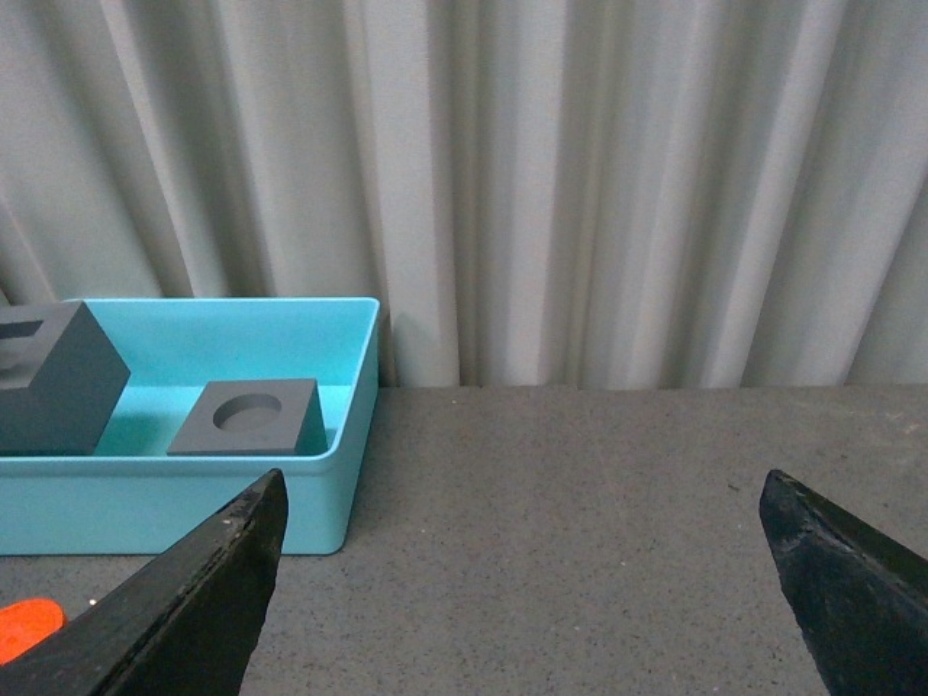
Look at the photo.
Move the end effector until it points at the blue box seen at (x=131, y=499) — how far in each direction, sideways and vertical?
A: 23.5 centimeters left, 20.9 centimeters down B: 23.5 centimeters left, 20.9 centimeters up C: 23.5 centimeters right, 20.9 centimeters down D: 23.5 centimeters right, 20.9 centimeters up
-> A
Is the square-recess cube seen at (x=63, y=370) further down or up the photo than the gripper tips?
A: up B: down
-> A
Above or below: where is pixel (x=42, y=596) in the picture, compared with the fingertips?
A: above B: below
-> B
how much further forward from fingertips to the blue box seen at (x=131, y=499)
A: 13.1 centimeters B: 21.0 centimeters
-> B
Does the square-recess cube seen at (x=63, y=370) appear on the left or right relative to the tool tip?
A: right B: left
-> B
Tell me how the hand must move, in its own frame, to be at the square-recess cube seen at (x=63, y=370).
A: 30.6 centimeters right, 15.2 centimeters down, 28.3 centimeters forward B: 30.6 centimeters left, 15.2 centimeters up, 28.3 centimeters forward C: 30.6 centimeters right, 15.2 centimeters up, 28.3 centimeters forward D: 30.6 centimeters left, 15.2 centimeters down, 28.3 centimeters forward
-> D
